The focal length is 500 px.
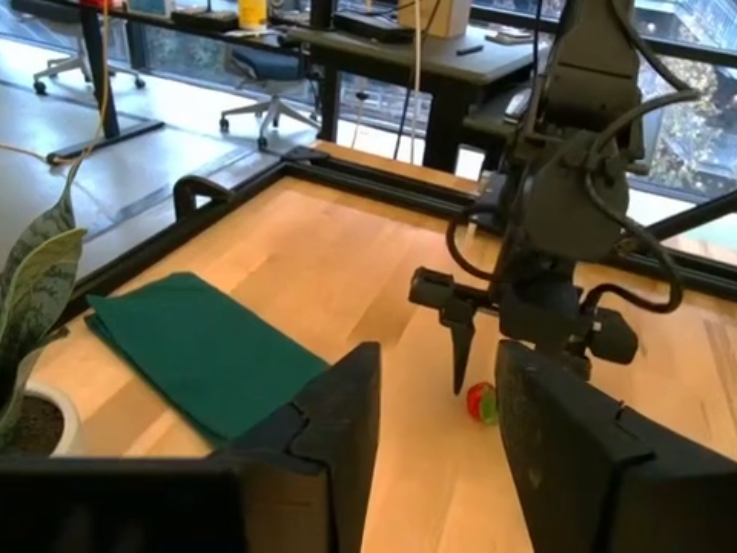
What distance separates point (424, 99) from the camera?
3.353ft

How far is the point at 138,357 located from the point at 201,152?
274.8 cm

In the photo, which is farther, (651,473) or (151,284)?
(151,284)

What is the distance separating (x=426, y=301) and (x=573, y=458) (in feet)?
1.090

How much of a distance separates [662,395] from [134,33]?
4326mm

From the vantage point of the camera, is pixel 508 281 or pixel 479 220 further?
pixel 479 220

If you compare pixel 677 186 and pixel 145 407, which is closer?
pixel 145 407

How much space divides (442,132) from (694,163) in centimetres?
271.6

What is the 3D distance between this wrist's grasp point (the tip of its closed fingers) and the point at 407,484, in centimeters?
30.3

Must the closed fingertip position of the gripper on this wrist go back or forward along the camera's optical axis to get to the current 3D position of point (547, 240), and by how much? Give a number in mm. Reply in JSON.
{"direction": "forward", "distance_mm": 195}

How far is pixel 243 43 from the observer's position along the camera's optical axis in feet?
6.451

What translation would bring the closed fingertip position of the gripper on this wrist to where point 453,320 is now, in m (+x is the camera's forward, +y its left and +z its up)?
(0.290, -0.054, -0.015)

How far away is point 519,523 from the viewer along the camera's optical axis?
0.361 meters

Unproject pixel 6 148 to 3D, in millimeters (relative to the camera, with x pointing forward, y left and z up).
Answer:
(2698, 1900, 674)

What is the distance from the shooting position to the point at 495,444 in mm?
417

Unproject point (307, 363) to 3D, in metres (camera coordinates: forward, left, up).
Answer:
(0.455, 0.054, -0.079)

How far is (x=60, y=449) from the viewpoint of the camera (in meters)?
0.292

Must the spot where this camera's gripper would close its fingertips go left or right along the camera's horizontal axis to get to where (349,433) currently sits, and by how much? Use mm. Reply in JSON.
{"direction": "left", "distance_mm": 18}

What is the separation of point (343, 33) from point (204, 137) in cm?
229.0

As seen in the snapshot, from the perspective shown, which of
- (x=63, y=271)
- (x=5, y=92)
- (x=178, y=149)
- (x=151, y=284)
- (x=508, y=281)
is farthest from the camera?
(x=5, y=92)

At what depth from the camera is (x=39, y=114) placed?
3.263 metres

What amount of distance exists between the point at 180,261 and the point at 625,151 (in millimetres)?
468

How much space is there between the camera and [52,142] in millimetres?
2972

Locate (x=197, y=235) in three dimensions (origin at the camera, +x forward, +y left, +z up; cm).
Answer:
(62.7, 21.1, 5.0)

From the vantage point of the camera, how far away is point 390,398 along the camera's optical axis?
0.447 metres

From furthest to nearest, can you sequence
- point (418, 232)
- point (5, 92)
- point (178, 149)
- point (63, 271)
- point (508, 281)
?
point (5, 92) > point (178, 149) > point (418, 232) > point (508, 281) > point (63, 271)

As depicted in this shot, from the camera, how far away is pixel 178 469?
0.035 m
